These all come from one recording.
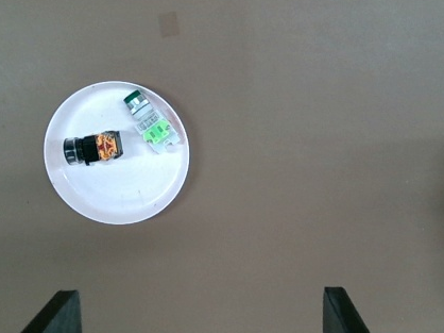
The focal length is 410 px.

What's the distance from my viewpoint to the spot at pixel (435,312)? around 58.8 cm
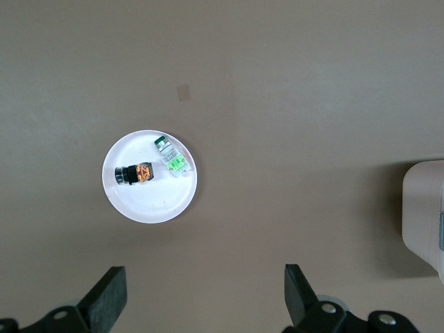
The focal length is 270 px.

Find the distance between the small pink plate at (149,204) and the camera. around 54.9 cm
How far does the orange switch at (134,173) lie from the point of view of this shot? around 51.2 cm
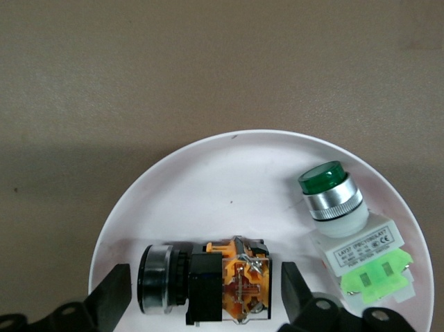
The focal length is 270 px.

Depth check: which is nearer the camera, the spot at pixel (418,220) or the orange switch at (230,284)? the orange switch at (230,284)
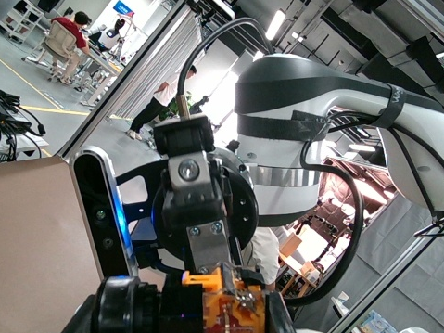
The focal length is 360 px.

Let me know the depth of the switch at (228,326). around 13.5 cm
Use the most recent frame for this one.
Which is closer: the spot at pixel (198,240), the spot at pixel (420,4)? the spot at pixel (198,240)
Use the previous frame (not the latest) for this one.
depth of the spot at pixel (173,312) around 16.4 cm
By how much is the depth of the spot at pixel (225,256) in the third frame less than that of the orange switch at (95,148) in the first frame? 37.1 cm
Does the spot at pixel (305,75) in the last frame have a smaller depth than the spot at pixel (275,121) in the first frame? yes
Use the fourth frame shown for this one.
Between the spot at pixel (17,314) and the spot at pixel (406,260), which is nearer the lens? the spot at pixel (17,314)
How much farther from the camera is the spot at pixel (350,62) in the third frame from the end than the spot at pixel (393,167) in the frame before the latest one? 37.0 cm
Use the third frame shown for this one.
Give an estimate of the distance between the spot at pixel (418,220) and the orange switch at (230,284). around 11.8 cm
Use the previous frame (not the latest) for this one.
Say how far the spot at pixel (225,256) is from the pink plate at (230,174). around 4.5 cm
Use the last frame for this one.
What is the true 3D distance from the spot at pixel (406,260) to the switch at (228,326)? around 149.5 cm
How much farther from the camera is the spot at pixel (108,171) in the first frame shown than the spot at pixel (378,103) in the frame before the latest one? 39.7 cm
